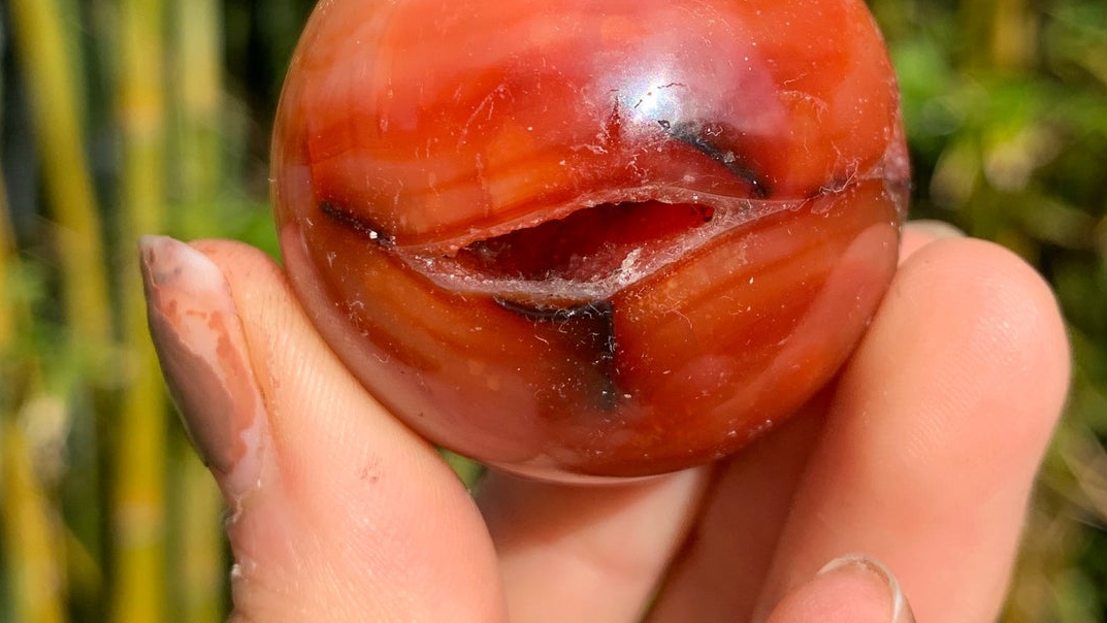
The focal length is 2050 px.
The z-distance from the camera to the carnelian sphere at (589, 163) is 14.6 centimeters.
